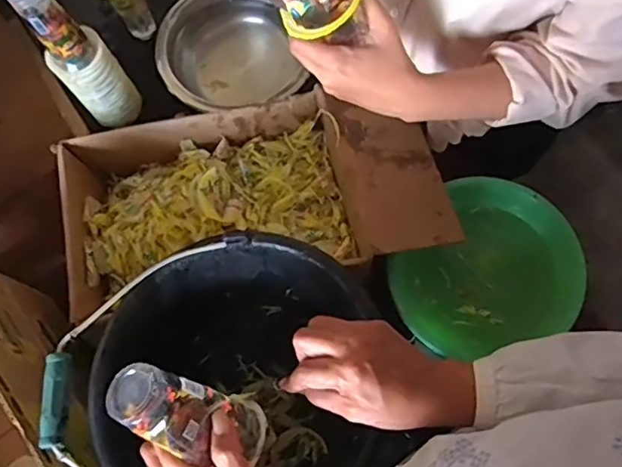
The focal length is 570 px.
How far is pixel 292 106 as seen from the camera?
73.9cm

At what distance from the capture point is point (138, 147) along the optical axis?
0.751 m

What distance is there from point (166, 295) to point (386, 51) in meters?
0.308

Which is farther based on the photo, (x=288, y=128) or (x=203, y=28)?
(x=203, y=28)

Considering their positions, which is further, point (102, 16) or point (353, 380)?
point (102, 16)

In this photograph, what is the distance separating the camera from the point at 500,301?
0.705 meters

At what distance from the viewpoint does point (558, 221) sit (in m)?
0.705

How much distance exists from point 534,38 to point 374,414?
0.402 m

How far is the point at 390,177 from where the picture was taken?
2.243 feet

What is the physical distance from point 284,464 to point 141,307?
24.2 centimetres

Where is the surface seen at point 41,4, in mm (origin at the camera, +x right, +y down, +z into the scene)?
(-302, -255, 676)

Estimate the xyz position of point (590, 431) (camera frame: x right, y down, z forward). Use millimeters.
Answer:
(149, 105, 291)

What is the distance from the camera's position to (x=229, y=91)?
0.872 m

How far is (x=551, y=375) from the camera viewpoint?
1.394 feet

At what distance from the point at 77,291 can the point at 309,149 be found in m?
0.333

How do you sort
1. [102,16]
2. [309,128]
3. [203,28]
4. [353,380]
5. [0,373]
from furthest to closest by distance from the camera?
[102,16], [203,28], [309,128], [0,373], [353,380]

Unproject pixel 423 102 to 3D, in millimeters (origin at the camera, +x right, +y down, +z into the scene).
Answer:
(105, -121, 532)

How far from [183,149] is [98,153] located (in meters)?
0.106

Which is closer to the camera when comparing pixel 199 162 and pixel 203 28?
pixel 199 162

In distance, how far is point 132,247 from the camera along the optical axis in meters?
0.695

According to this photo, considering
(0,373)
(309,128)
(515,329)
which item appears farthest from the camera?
(309,128)

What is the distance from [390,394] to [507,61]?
34.2 cm

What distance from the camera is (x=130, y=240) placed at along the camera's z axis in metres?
0.698
